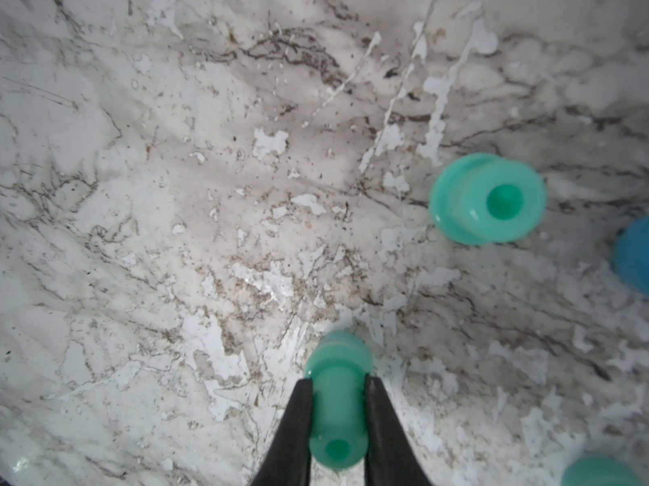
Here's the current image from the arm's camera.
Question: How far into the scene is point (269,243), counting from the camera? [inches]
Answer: 4.6 inches

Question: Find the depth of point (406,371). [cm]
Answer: 11.1 centimetres

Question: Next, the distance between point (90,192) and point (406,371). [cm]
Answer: 16.9 centimetres

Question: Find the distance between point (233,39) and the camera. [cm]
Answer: 10.8 centimetres

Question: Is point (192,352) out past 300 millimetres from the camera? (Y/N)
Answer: N

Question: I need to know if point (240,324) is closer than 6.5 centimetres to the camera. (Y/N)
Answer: N

